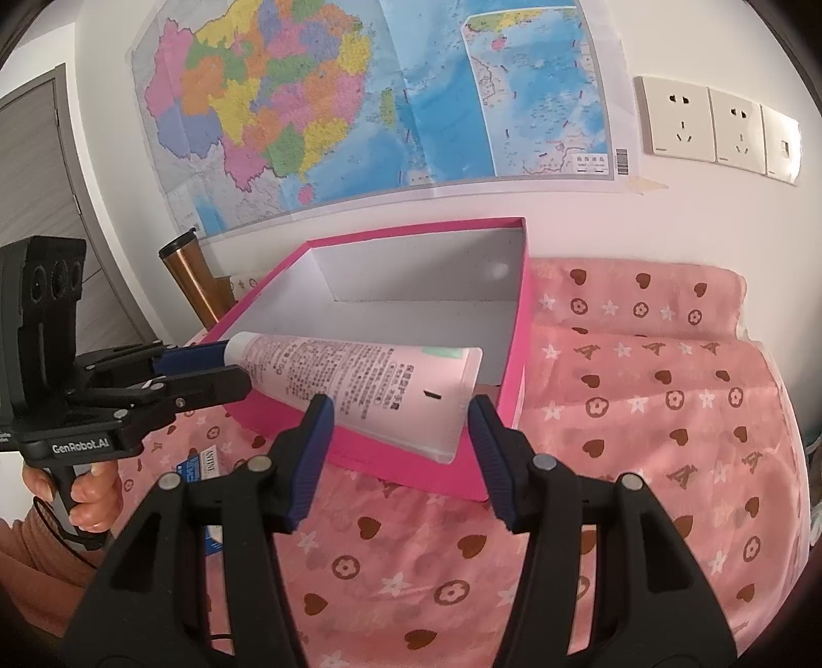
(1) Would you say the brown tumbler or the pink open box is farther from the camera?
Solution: The brown tumbler.
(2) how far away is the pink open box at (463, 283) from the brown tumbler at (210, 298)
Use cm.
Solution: 46.4 cm.
